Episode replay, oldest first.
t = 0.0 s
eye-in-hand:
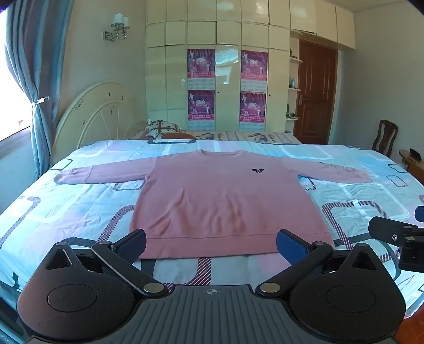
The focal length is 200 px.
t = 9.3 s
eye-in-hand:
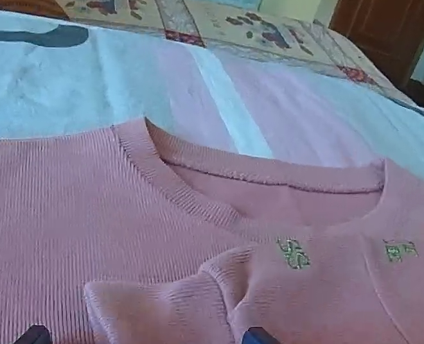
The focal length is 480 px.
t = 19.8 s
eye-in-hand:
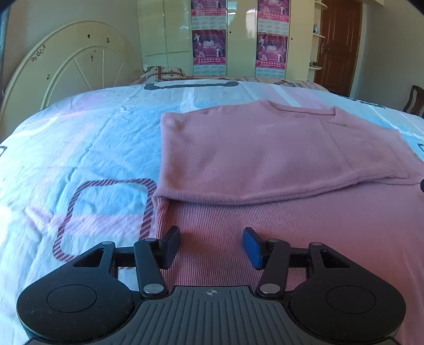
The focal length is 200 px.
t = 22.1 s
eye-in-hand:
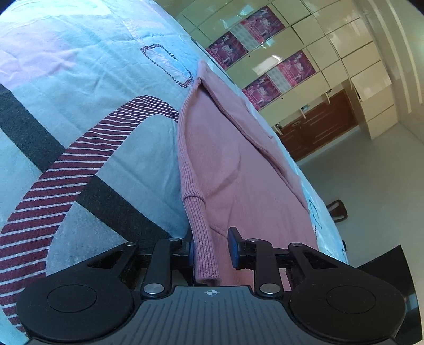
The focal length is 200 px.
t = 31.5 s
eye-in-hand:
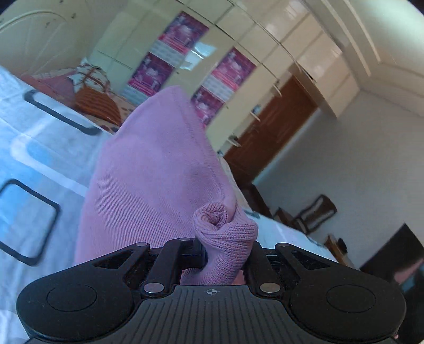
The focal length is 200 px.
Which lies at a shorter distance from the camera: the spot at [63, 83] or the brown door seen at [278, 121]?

The spot at [63, 83].

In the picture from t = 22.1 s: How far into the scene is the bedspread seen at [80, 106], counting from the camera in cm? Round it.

11 cm.

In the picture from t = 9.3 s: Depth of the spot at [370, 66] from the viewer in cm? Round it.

171 cm.

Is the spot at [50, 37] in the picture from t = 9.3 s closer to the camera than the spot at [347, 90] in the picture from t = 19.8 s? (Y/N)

Y.

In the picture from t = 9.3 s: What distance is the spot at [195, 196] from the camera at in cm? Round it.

24 cm.

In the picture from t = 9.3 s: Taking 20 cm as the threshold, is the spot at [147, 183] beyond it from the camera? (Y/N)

Y.

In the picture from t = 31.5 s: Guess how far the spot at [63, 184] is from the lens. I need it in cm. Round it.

25 cm.

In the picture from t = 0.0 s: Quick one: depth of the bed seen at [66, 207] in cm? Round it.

47 cm.

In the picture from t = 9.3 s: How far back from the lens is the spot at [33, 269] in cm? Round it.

17 cm.

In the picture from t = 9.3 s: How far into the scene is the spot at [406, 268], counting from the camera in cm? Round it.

24 cm.

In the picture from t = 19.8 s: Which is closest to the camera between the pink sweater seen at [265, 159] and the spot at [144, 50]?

The pink sweater seen at [265, 159].

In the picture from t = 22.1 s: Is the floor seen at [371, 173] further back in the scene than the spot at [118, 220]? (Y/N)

Y.

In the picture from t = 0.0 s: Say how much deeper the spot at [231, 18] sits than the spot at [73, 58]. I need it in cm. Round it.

110 cm.

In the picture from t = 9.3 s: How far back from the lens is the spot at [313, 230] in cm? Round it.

25 cm.

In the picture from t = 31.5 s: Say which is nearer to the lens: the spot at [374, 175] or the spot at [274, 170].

The spot at [374, 175].

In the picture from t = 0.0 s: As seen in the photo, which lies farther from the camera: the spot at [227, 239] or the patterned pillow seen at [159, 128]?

The patterned pillow seen at [159, 128].

